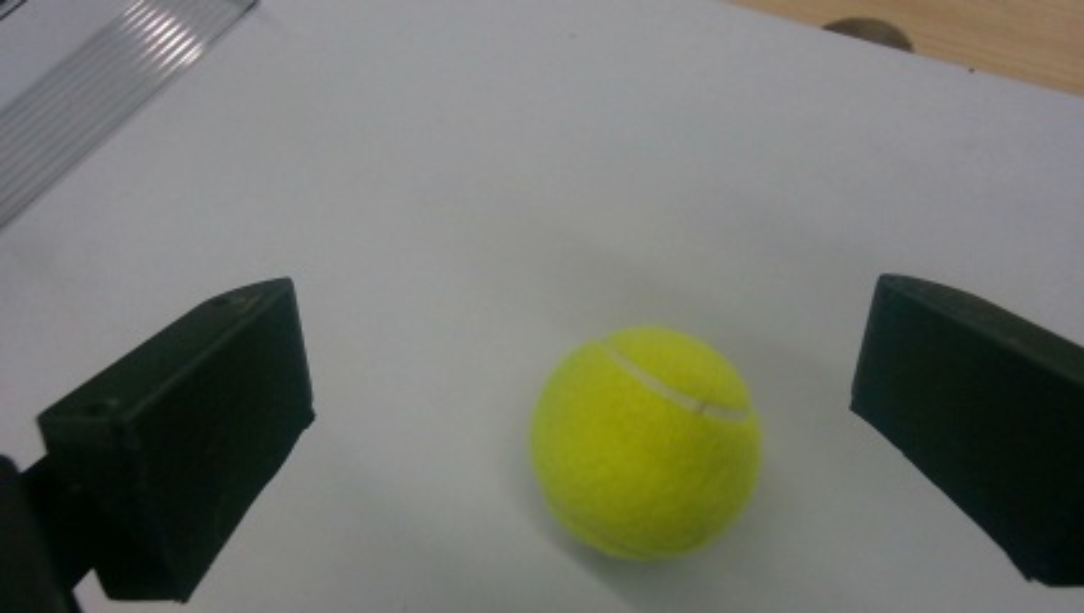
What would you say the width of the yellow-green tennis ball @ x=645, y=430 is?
6.0 centimetres.
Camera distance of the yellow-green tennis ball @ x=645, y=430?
13.6 centimetres.
